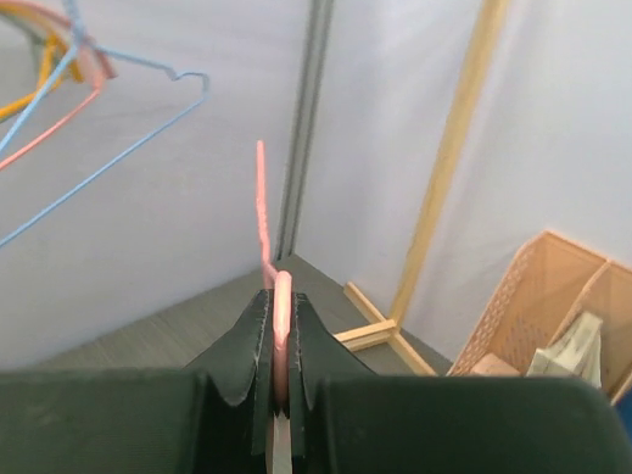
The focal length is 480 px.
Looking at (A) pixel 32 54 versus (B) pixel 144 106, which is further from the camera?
(B) pixel 144 106

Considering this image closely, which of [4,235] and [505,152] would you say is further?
[505,152]

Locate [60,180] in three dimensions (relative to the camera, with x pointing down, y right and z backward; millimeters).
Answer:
(-71, -321, -582)

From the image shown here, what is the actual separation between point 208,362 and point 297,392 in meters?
0.02

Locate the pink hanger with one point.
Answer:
(281, 311)

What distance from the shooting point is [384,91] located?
0.75m

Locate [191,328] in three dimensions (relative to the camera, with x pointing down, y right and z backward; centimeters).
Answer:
(14.7, -20.0, -75.5)

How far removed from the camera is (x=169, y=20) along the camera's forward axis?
59.1cm

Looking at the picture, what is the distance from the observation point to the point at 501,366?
2.333 feet

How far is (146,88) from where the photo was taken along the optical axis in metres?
0.61

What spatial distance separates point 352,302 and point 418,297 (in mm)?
131

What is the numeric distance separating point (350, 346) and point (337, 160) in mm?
326

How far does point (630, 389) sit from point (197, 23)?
69.9cm

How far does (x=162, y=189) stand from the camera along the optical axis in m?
0.70

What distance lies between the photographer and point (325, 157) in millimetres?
869

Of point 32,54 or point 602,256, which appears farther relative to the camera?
point 602,256

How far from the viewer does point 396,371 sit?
0.75 metres

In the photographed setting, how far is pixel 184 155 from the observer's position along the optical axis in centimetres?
69.6
